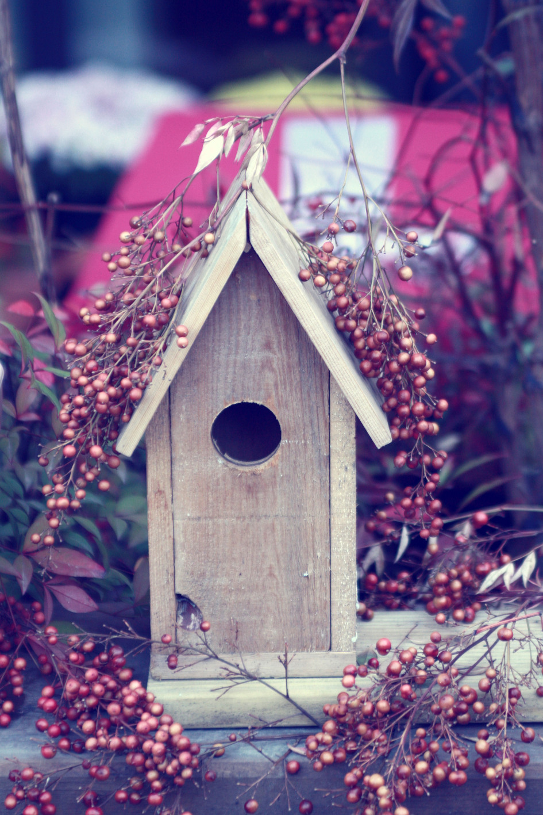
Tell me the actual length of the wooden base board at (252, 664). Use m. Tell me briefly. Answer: Judging from the image, the wooden base board at (252, 664) is about 0.117 metres long.
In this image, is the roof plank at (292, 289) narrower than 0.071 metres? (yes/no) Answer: No.
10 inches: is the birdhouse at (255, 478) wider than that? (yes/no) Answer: No.
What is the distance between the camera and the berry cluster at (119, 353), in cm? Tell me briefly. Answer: Looking through the camera, the berry cluster at (119, 353) is about 58.2 centimetres away.
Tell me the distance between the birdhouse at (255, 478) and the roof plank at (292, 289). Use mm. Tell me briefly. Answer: The distance from the birdhouse at (255, 478) to the roof plank at (292, 289) is 115 millimetres.
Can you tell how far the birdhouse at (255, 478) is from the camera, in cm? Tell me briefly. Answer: The range from the camera to the birdhouse at (255, 478) is 62.9 centimetres.
